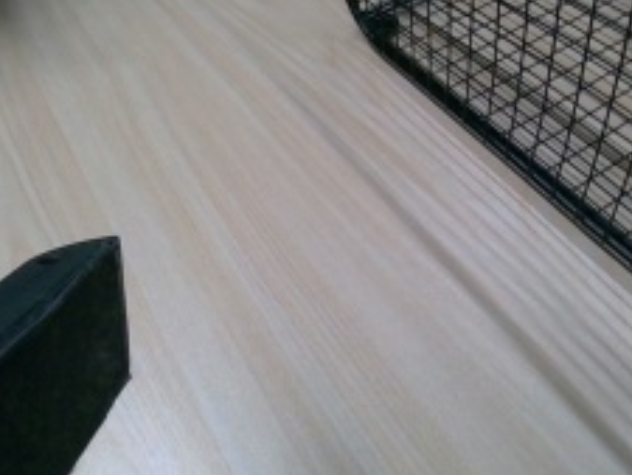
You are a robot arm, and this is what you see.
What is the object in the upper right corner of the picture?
A black wire mesh basket or tray
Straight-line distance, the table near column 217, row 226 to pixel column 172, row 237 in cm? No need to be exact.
Roughly 2 centimetres.
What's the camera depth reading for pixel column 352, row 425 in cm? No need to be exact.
Roughly 19 centimetres.
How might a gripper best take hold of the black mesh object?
By pinching its rim
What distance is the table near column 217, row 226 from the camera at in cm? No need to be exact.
Roughly 25 centimetres.
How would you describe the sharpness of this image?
The image is somewhat soft and grainy, with little fine detail.
